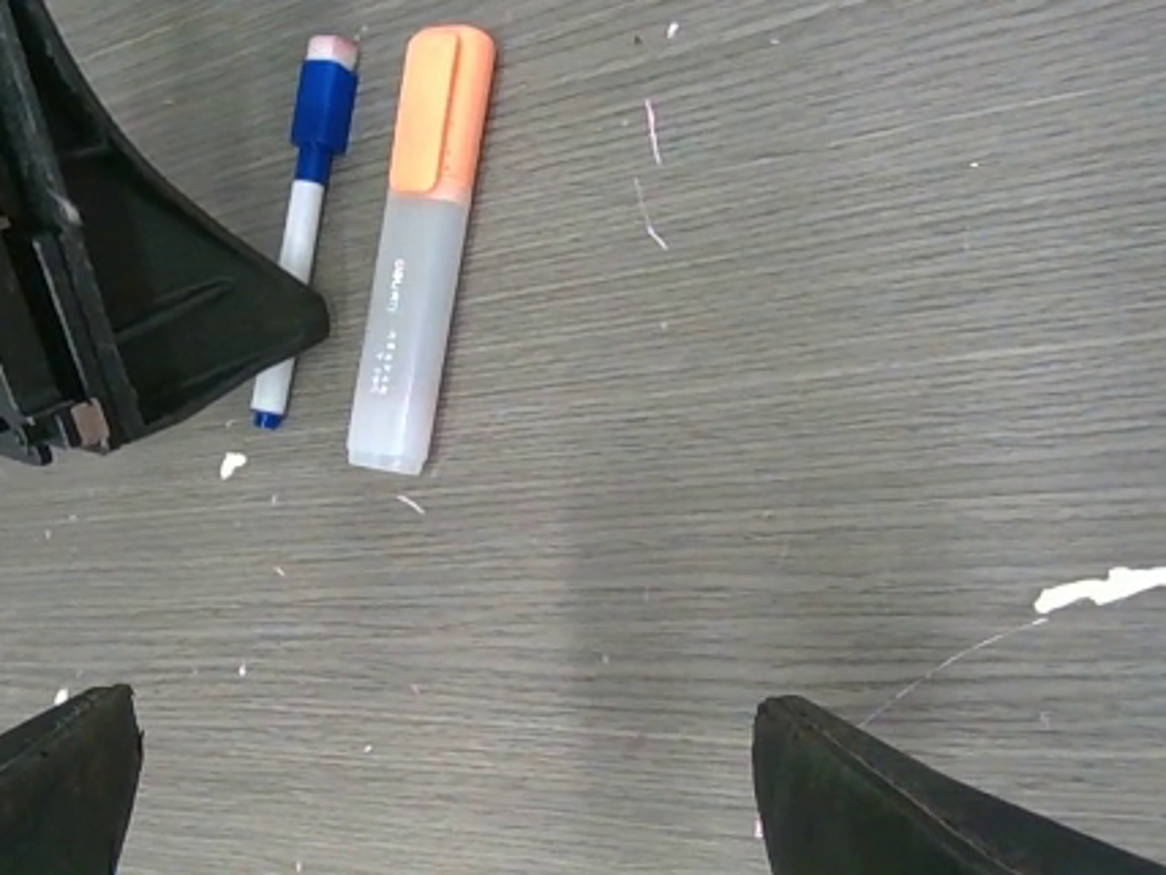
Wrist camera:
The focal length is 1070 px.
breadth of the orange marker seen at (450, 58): 0.9 inches.
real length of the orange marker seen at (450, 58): 4.5 inches.
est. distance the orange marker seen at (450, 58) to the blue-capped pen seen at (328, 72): 1.7 inches.
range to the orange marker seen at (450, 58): 10.7 inches.
